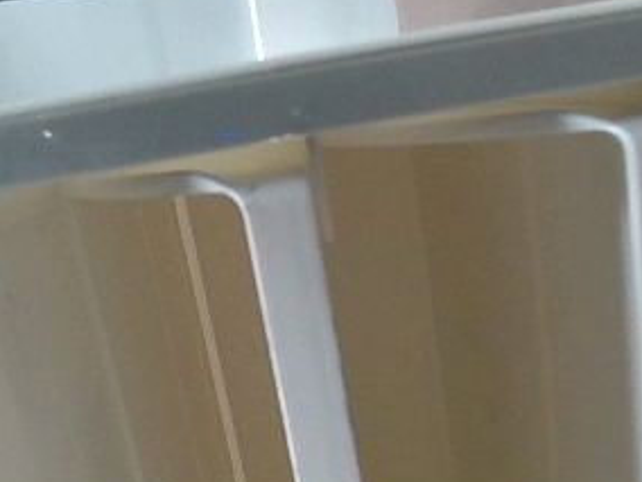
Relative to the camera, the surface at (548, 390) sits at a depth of 24.2 cm.
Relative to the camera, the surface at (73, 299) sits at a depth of 24.2 cm.
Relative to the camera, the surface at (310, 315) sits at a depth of 15.1 cm.
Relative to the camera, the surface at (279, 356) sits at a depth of 15.2 cm.
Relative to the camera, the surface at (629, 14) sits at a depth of 14.2 cm.
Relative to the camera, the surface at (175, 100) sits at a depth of 13.7 cm.
